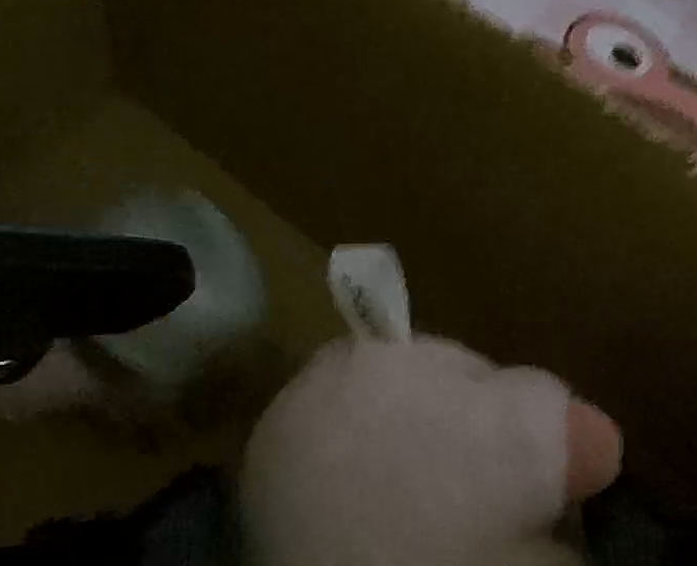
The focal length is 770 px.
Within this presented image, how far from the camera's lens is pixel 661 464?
179 mm

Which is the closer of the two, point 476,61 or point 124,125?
point 476,61

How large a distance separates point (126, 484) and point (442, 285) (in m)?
0.10

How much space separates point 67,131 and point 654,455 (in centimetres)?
19.6

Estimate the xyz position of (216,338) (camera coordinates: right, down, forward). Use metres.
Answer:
(-0.032, 0.013, 0.185)

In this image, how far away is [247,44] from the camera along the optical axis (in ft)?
0.59

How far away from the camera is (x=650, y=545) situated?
3.56 inches

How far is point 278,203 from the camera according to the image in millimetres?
222

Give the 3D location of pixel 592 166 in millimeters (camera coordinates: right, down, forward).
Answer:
(45, -22, 138)

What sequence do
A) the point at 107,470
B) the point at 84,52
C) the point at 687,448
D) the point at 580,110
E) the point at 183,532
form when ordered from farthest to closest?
the point at 84,52, the point at 107,470, the point at 687,448, the point at 580,110, the point at 183,532

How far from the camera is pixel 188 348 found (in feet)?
0.60

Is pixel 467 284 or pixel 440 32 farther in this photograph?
pixel 467 284

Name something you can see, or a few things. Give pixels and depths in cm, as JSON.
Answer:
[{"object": "fluffy toy", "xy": [413, 508], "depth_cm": 11.1}]

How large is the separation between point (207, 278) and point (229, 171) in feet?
0.18

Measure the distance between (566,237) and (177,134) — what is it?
0.13 m

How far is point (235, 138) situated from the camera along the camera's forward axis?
215 mm

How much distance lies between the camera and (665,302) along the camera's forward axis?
14.6 centimetres

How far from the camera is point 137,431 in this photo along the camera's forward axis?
0.19 m
